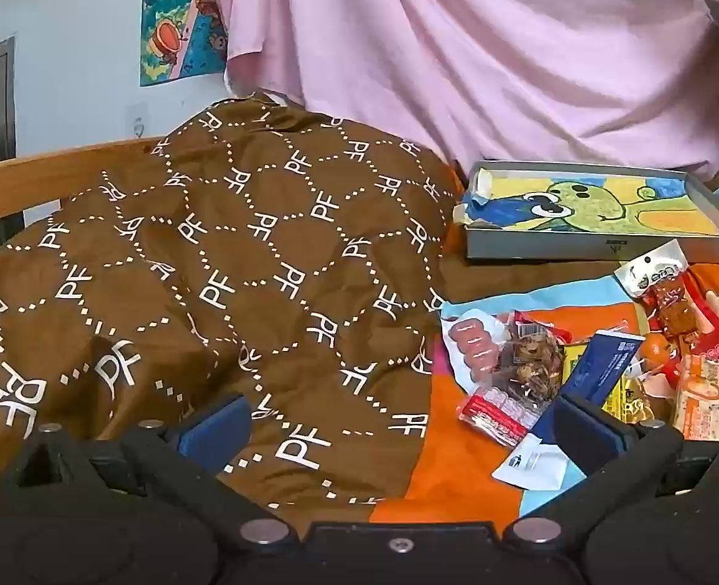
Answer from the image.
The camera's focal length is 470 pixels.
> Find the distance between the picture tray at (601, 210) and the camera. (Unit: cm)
Roughly 56 cm.
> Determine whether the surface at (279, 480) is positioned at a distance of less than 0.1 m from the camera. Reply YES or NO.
NO
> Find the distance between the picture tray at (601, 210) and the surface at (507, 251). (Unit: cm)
Approximately 20 cm.
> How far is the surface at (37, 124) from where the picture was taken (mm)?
904 mm, roughly.
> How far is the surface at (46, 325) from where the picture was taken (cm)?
It's roughly 27 cm from the lens.
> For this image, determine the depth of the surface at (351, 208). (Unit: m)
It's roughly 0.49 m from the lens.
